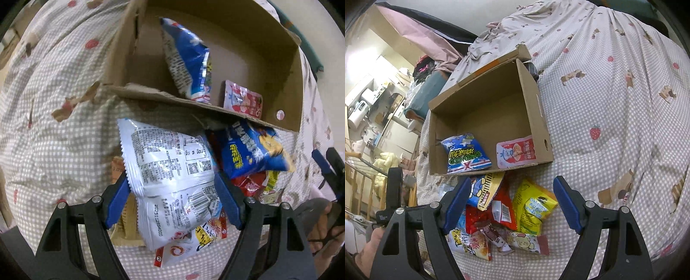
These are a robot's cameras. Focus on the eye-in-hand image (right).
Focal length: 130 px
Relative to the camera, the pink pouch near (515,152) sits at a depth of 0.284 metres.
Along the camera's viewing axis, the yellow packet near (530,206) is 0.174 metres out.
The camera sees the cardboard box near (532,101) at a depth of 0.203 metres.
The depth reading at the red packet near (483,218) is 0.189 metres.
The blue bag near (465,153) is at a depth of 0.294 metres.
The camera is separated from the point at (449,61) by 0.824 metres.
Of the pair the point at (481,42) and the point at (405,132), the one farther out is the point at (405,132).
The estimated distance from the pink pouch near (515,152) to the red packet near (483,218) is 0.150 metres.
